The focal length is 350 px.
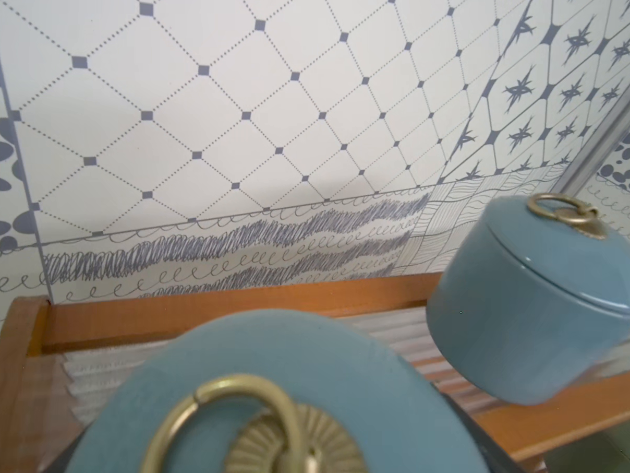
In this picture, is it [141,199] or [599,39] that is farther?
[599,39]

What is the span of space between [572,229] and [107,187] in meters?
0.255

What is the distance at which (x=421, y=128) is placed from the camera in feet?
1.203

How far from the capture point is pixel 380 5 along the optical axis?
0.823 ft

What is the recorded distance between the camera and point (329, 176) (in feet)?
1.094

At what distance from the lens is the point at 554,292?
0.518 ft

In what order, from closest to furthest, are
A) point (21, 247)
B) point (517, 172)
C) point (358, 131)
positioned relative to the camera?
point (21, 247) < point (358, 131) < point (517, 172)

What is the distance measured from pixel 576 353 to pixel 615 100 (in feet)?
2.001

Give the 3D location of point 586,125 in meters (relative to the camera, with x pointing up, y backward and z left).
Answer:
(0.167, -0.602, -0.427)

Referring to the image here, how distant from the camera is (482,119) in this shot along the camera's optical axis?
1.378 ft

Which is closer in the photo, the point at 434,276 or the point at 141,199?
the point at 141,199

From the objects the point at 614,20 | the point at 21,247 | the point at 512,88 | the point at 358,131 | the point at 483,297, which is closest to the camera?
the point at 483,297

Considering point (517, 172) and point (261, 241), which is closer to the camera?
point (261, 241)

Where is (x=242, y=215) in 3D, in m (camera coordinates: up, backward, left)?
(0.018, -0.301, 0.064)

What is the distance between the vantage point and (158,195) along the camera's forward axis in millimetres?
242

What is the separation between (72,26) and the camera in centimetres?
15.7

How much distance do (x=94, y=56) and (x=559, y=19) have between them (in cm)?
44.1

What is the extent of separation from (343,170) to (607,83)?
46.3cm

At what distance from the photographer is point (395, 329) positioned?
219 millimetres

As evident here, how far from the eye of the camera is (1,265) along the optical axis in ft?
0.682

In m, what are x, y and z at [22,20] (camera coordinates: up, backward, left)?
(0.094, -0.145, 0.136)

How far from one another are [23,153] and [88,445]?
188mm

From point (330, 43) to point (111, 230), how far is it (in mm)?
200
